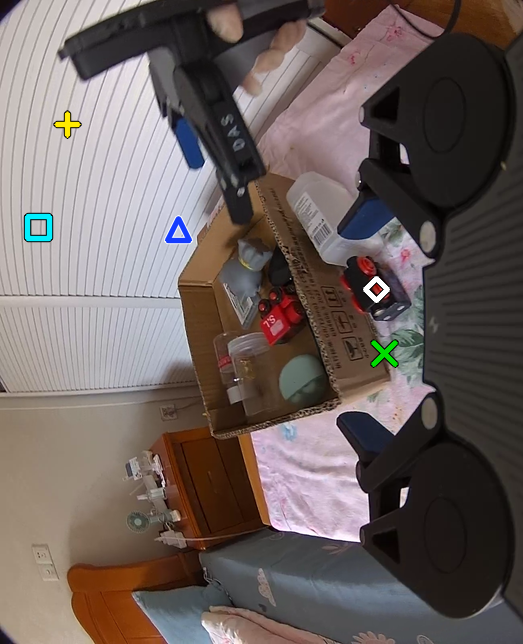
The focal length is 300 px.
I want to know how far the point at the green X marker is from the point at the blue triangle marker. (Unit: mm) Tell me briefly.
~570 mm

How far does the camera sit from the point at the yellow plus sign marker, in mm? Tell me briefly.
It's roughly 336 mm from the lens.

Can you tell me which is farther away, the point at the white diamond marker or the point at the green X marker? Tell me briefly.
I think the point at the green X marker.

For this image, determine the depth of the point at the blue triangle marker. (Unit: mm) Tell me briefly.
I'd say 657 mm.

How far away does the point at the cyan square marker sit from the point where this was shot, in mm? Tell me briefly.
Estimated at 471 mm.

